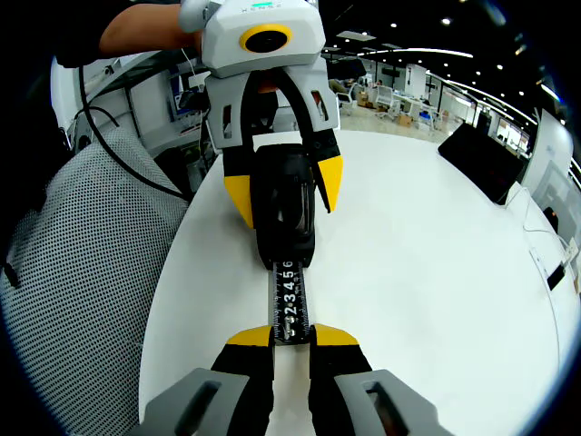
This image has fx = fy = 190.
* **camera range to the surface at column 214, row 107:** 118mm.
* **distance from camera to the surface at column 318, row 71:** 107mm.
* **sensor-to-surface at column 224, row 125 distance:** 126mm.
